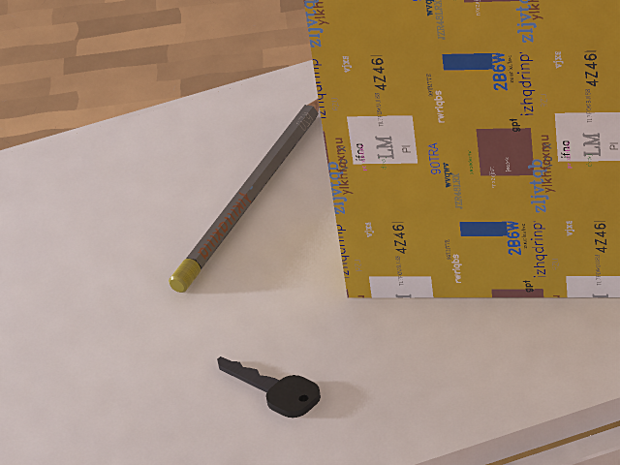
Prompt: Distance, the pencil at pixel x=243, y=199 to the key at pixel x=279, y=392 (millimetres)? Answer in JSON.
Response: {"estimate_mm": 128}

Prompt: the depth at the pencil at pixel x=243, y=199 (millimetres)? Answer in JSON.
Response: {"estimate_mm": 1009}

Prompt: Depth to the surface at x=568, y=148, please. In millimetres, please. Answer in JSON.
Response: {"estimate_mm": 891}

